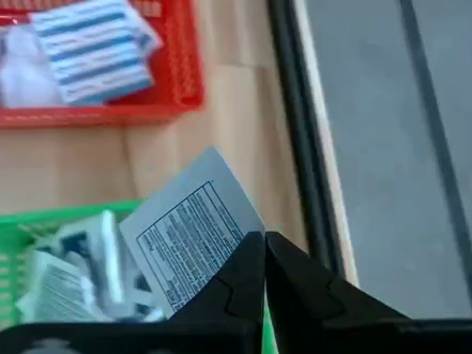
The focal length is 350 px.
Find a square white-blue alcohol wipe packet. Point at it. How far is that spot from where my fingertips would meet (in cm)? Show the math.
Where the fingertips would meet: at (272, 253), depth ≈ 10.9 cm
Square white-blue alcohol wipe packet: at (84, 30), depth ≈ 23.3 cm
Ahead = object depth - fingertip depth = 23.3 - 10.9 = 12.4 cm
Right of the fingertips ≈ -11.5 cm
Down from the fingertips ≈ -12.8 cm
Distance = sqrt(ahead^2 + right^2 + down^2) = sqrt(12.4^2 + (-11.5)^2 + (-12.8)^2) = 21.2 cm
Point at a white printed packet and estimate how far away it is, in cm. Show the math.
Position in the image: (186, 229)
Opposite edges: (142, 272), (241, 189)
Size in the image = sqrt((241 - 142)^2 + (272 - 189)^2) = 129 px
True size ≈ 4.4 cm
Depth = focal length * true size / size in the image = 350 * 4.4 / 129 = 11.9 cm
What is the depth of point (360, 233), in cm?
128.7
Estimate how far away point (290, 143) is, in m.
0.301
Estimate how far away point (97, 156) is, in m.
0.255
